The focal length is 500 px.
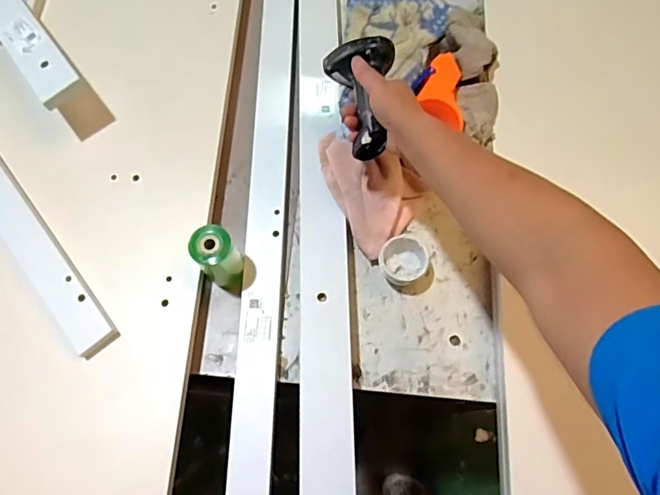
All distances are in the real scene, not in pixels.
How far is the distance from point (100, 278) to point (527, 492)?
1.727 ft

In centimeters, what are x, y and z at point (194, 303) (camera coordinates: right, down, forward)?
(-16.3, 6.7, 58.9)

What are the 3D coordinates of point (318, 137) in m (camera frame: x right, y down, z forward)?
(-0.015, -0.144, 0.649)

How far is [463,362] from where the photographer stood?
592 millimetres

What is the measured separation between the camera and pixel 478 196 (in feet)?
1.331

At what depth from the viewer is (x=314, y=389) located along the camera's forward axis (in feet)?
1.769

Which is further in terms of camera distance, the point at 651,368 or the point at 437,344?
the point at 437,344

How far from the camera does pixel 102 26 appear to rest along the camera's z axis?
72.9 centimetres

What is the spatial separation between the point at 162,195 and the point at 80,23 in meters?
0.320

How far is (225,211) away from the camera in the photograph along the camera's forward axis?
2.184 ft

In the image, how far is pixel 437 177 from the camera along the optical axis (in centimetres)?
45.6

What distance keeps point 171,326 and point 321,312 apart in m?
0.178

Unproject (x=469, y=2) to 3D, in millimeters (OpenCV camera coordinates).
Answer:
(198, -349, 714)

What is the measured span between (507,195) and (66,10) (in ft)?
2.326

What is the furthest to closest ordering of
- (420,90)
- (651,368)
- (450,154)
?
(420,90) → (450,154) → (651,368)

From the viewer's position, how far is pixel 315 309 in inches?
22.54

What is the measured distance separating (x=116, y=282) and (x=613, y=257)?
51.8cm

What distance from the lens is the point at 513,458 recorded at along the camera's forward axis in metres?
0.522

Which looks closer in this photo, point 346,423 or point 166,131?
point 346,423

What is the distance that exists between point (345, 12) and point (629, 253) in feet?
1.920

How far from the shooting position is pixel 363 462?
1.170 meters

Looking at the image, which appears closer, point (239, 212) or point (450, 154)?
point (450, 154)

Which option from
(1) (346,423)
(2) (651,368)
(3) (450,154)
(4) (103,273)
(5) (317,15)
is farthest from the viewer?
(5) (317,15)
